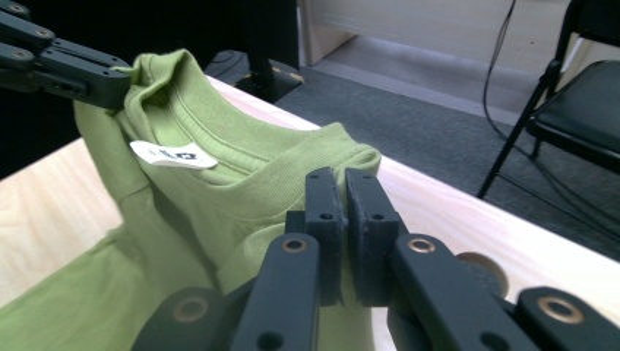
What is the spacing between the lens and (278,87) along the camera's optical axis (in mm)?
1701

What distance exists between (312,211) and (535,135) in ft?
2.96

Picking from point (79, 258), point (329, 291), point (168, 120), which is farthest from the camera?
point (79, 258)

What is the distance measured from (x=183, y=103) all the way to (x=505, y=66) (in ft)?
4.54

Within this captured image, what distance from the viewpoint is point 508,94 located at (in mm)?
1376

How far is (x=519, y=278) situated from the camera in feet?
0.89

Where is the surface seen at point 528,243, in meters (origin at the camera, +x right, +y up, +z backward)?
(0.203, -0.064, -0.293)

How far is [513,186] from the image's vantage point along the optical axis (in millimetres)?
1105

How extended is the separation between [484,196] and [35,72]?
119.6cm

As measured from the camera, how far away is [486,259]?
0.29 m

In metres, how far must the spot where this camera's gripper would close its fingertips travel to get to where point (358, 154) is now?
0.02

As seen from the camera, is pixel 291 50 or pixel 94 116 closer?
pixel 94 116

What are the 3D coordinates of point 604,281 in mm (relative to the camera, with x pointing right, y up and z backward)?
(245, -89, -263)

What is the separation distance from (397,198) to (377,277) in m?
0.28

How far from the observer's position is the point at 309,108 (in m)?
1.55

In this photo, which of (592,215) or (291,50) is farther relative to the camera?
(291,50)

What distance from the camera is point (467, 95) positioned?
1.47 m

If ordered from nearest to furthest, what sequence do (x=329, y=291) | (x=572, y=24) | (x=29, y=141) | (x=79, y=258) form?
(x=329, y=291) → (x=79, y=258) → (x=572, y=24) → (x=29, y=141)

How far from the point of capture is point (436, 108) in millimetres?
1434

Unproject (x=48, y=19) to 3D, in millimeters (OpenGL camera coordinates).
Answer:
(-850, 507, -1031)

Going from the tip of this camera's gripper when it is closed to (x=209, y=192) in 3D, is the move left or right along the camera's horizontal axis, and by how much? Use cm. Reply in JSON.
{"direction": "left", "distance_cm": 5.0}

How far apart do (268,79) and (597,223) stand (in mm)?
1471

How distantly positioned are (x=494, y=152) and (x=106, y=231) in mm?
1281

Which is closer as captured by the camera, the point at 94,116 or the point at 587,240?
the point at 94,116

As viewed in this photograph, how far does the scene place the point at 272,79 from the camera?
1.71 m

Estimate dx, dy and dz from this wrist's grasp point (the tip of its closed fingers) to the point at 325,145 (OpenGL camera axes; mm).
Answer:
(-3, 17, -4)

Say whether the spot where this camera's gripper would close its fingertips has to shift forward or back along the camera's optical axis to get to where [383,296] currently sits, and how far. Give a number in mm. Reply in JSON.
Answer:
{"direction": "back", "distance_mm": 34}
